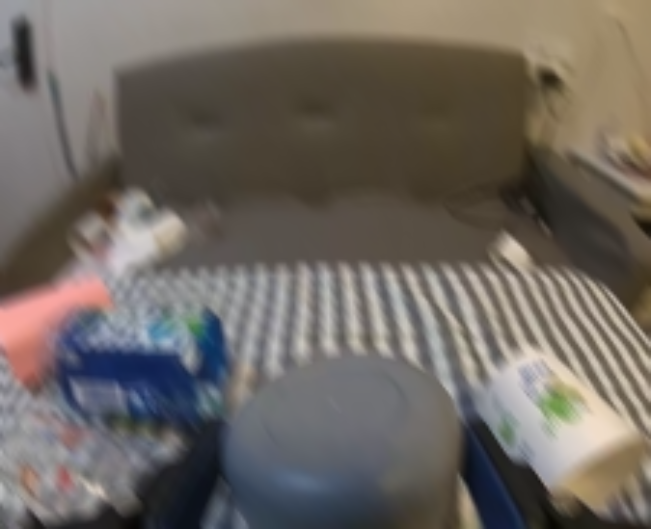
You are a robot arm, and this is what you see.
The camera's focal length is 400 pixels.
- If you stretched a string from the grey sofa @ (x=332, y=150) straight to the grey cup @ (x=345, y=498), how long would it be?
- Around 1.018 m.
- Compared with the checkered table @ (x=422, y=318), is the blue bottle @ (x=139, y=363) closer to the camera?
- yes
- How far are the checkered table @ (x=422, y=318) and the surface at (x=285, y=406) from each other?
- Roughly 0.210 m in a straight line.
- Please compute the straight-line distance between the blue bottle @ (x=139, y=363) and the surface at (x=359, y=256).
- Around 0.643 m.
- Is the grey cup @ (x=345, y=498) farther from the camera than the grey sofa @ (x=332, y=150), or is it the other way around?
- The grey sofa is further away.
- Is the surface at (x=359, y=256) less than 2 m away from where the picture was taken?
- yes
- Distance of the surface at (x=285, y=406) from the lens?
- I'd say 0.099 m.
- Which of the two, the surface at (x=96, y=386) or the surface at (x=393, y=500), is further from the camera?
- I'd go with the surface at (x=96, y=386).
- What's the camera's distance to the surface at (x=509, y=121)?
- Roughly 0.971 m.
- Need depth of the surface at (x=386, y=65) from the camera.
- About 0.947 m.
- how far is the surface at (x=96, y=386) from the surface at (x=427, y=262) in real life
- My estimate is 0.680 m.
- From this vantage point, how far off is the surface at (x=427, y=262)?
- 0.775 m or so.
